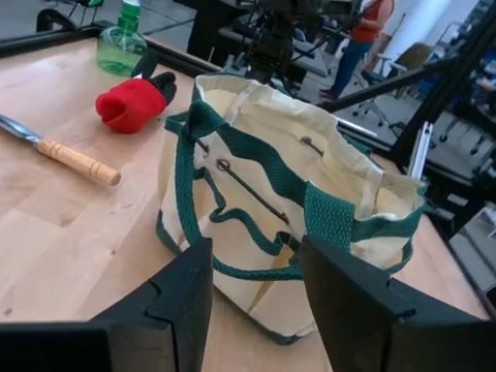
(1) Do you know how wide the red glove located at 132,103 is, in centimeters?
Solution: ~5.8 centimeters
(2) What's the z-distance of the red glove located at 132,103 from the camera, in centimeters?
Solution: ~41.3 centimeters
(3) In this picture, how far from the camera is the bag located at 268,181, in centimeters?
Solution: ~16.4 centimeters
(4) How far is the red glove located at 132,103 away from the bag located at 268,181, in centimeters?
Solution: ~30.1 centimeters
